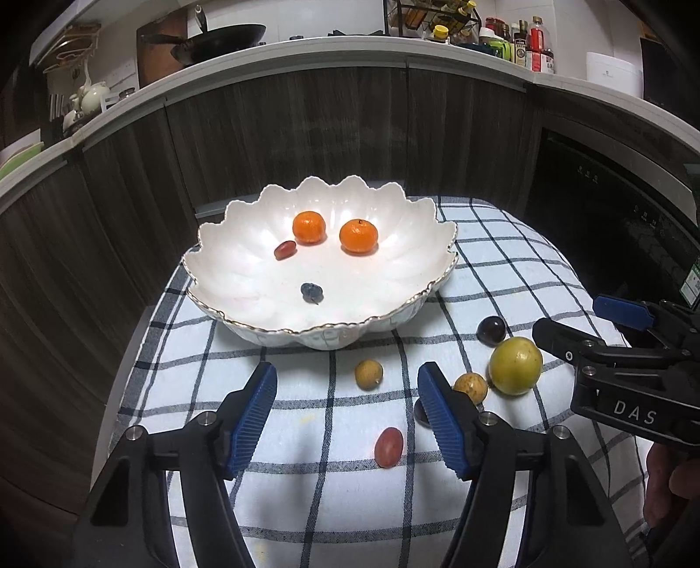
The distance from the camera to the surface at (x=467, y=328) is 10in.
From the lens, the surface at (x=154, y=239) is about 27in away.
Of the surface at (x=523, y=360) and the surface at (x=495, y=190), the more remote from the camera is the surface at (x=495, y=190).
